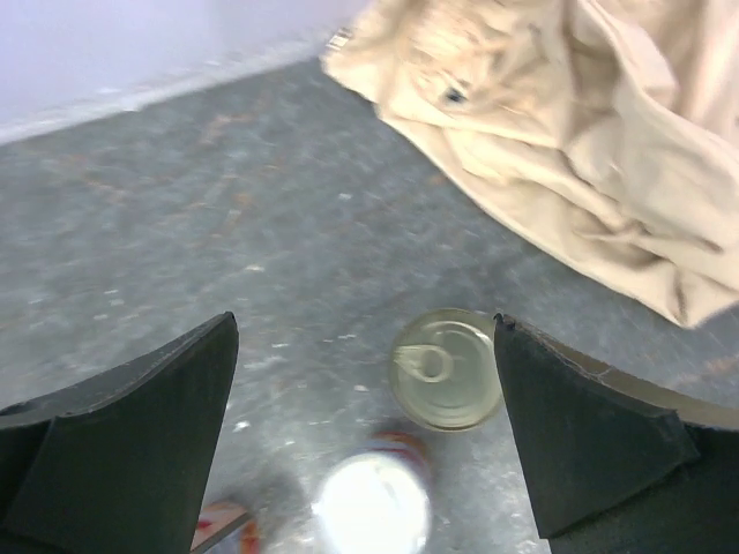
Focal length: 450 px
Is the distance from the camera to the spot at pixel (584,114) smaller than the distance from the camera to the spot at pixel (30,94)?
A. No B. Yes
B

Is the distance from the camera to the spot at pixel (195,523) smaller than the distance from the camera to the spot at pixel (127,124)?
A. Yes B. No
A

Is the distance from the camera to the spot at pixel (238,151) smaller than the distance from the camera to the spot at pixel (617,140)?
A. Yes B. No
B

